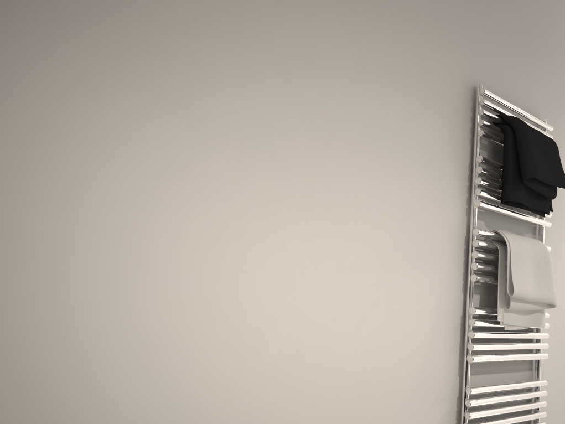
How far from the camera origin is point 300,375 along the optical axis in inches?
43.5

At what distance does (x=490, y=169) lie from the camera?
162 centimetres

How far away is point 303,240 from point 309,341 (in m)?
0.23

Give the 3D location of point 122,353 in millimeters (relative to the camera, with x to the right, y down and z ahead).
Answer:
(-279, 247, 865)

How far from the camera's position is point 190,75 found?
37.8 inches

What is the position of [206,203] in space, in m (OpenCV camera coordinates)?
(-0.15, -0.02, 0.97)

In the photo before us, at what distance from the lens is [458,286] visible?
1487 millimetres

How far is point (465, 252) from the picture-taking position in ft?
4.97

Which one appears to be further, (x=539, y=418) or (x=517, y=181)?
(x=539, y=418)

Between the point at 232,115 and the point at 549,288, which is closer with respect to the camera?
the point at 232,115

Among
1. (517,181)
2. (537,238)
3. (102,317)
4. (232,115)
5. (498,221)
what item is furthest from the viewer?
(537,238)

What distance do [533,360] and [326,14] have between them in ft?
4.33

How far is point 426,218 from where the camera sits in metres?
1.40

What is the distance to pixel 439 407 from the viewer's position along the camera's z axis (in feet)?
4.62

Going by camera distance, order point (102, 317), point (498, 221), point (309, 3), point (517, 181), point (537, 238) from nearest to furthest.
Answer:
point (102, 317), point (309, 3), point (517, 181), point (498, 221), point (537, 238)

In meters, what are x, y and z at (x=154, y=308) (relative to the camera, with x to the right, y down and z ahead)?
(-0.23, 0.18, 0.90)

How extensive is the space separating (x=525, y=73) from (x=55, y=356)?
1.78 metres

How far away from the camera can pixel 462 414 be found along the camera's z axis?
1448 mm

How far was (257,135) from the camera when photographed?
105 centimetres

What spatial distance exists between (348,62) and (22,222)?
0.84m

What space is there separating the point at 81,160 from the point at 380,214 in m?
0.76

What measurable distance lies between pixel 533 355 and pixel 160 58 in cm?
152

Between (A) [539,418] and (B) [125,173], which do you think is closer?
(B) [125,173]
